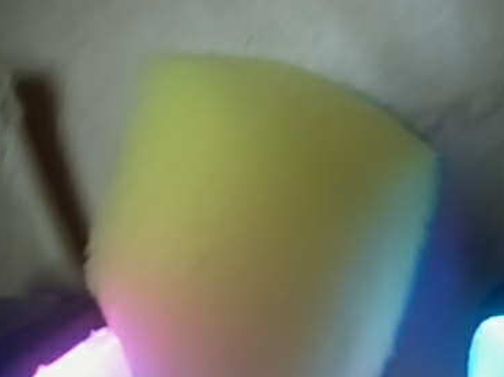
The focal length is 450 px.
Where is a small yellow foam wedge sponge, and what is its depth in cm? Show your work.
Position in the image: (263, 297)
Endpoints: (93, 237), (397, 330)
Size in the image = sqrt((397 - 93)**2 + (330 - 237)**2) = 318 px
Actual size ~ 5.3 cm
Depth = focal length * actual size / size in the image = 450 * 5.3 / 318 = 7.5 cm
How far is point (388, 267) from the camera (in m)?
0.072
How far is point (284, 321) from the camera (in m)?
0.072
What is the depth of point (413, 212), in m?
0.072
